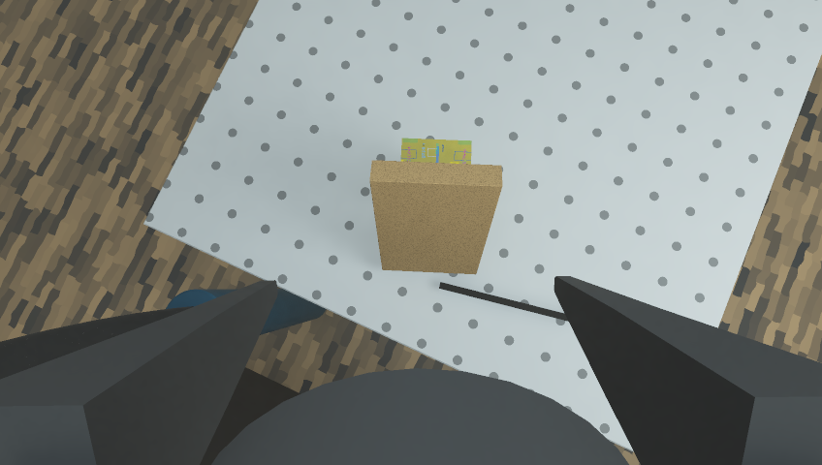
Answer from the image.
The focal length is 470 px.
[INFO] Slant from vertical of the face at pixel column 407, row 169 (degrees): 68
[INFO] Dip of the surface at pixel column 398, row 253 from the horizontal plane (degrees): 68
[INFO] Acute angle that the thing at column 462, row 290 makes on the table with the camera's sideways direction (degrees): 14
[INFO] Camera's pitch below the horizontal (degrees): 83
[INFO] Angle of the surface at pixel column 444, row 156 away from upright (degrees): 90
